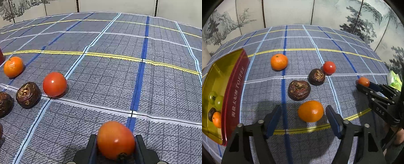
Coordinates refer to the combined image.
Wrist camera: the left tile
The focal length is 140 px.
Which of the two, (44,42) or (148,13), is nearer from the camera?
(44,42)

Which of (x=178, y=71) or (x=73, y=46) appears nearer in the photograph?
(x=178, y=71)

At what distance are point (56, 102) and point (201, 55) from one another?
29.8 centimetres

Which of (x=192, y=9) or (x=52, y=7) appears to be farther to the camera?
(x=52, y=7)

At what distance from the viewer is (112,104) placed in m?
0.16

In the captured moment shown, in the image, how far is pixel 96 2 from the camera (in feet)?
2.57

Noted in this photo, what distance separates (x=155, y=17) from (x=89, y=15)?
0.784 feet

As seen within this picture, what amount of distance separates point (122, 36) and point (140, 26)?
0.337 feet

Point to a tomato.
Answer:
(116, 139)

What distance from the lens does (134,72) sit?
0.20 m

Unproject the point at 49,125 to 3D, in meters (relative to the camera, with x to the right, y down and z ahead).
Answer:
(-0.058, 0.046, 0.141)

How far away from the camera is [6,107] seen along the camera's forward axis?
0.498ft

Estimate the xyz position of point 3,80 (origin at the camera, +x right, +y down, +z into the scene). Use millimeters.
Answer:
(-190, -11, 220)

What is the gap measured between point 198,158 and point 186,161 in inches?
0.62

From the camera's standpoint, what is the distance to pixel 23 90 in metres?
0.16

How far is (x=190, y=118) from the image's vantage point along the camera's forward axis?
0.427 feet

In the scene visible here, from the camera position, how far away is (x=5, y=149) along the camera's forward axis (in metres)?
0.12

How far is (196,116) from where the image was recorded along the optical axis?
13.1cm
